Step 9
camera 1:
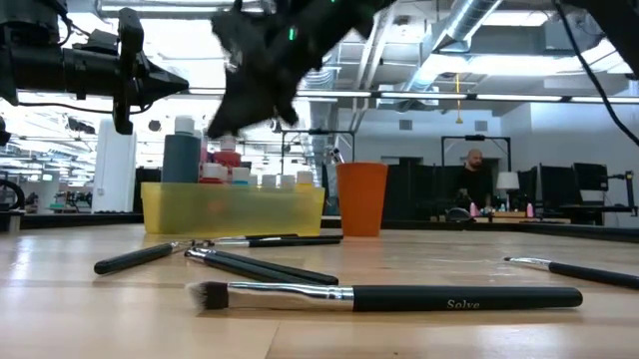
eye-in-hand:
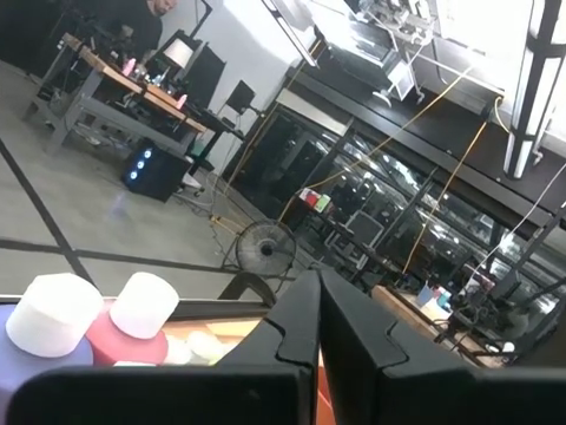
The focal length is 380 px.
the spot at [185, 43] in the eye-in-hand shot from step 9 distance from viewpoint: 11 ft
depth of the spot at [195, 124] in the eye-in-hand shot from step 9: 12 ft
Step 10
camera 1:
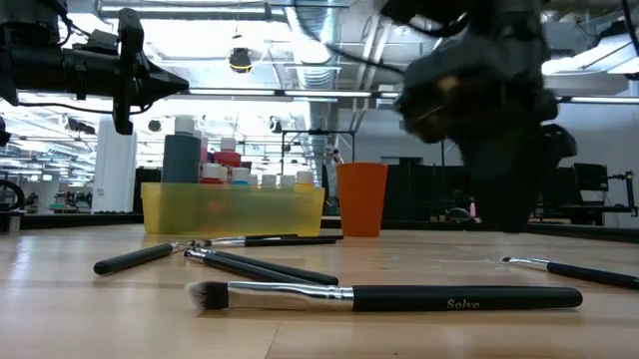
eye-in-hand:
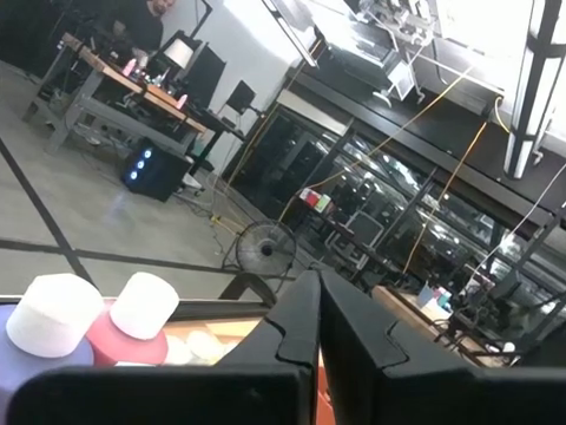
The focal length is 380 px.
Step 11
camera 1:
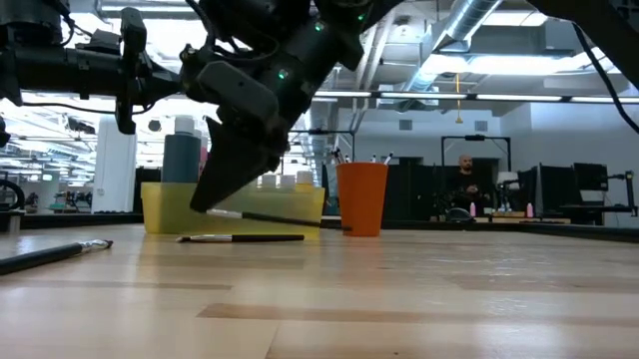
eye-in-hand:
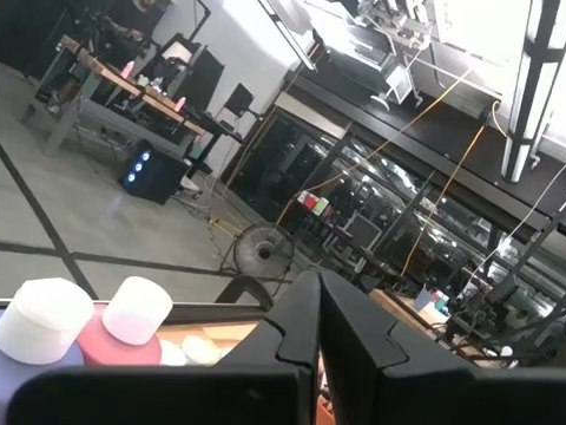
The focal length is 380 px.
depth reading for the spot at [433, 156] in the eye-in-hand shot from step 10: 14 ft
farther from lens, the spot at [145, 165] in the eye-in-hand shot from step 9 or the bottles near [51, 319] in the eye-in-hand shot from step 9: the spot at [145, 165] in the eye-in-hand shot from step 9
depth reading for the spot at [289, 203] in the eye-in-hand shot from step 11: 15 ft
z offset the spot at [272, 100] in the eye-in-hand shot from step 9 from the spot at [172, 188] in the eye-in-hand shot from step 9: 5 ft
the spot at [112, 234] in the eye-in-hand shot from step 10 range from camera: 8 ft
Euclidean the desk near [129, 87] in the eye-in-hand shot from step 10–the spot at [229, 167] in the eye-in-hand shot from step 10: 7 ft
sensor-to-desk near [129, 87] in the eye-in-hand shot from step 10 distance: 10 ft
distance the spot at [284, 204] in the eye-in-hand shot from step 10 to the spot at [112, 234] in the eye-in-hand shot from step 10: 8 ft
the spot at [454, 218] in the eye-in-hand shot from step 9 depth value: 13 ft
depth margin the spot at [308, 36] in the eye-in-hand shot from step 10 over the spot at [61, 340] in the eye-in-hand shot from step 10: 14 ft
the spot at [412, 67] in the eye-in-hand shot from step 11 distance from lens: 13 ft
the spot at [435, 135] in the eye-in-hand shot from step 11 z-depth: 14 ft
